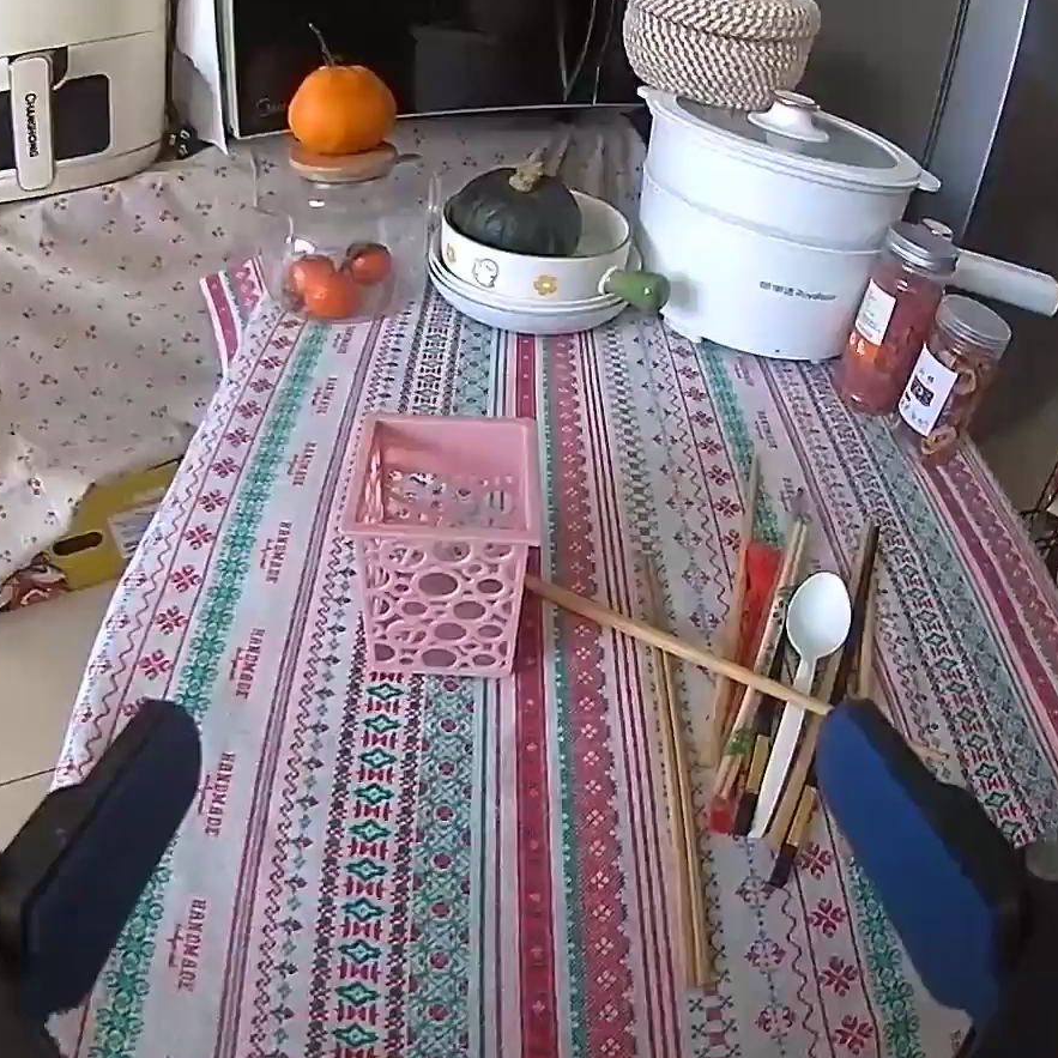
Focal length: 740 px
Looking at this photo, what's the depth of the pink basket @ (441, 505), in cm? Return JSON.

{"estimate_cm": 35.2}

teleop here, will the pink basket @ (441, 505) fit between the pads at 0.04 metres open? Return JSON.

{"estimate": false}

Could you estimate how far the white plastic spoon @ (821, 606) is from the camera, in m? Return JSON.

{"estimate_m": 0.370}

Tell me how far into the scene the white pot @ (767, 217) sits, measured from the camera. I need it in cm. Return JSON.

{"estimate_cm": 46.9}

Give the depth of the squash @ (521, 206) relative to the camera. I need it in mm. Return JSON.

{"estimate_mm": 510}

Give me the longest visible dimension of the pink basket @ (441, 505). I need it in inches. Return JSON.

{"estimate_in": 4.6}

